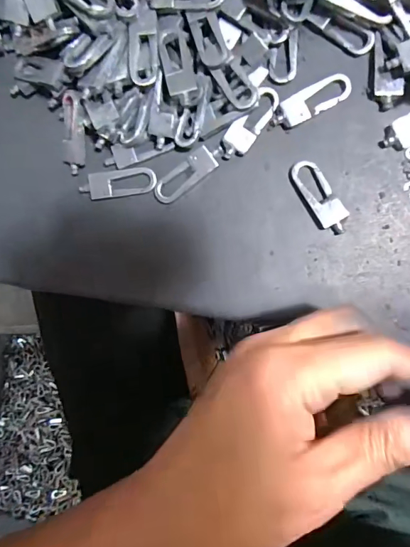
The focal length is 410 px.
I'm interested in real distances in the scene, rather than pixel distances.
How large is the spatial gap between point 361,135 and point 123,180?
5.26 inches

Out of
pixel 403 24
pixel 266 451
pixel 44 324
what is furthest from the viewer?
pixel 44 324

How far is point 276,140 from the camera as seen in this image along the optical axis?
0.727 ft

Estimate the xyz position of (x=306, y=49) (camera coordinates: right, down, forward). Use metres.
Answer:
(0.055, -0.122, 0.218)

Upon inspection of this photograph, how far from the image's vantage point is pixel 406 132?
21.0cm

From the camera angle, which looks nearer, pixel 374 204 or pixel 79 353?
pixel 374 204

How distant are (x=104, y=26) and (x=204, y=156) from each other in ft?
0.265

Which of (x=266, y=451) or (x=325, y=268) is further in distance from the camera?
(x=325, y=268)

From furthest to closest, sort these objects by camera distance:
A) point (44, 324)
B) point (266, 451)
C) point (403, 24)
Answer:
1. point (44, 324)
2. point (403, 24)
3. point (266, 451)

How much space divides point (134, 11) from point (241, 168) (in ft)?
0.321

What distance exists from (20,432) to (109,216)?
846 millimetres

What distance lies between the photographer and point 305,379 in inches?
5.85

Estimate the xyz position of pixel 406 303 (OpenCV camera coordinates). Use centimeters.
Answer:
(10.7, 1.6, 21.6)

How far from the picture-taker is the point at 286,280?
228 mm

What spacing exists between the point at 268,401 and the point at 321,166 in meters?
0.133

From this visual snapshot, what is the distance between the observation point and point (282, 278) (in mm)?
229

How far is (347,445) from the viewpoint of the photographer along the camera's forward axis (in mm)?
150

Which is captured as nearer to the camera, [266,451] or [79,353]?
[266,451]

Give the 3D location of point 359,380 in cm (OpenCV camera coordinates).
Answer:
(5.8, 4.0, 15.2)

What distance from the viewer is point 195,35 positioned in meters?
0.212

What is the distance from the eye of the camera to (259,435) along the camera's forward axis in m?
0.145

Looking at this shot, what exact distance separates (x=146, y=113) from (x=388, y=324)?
0.569 feet

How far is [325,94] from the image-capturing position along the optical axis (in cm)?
21.6
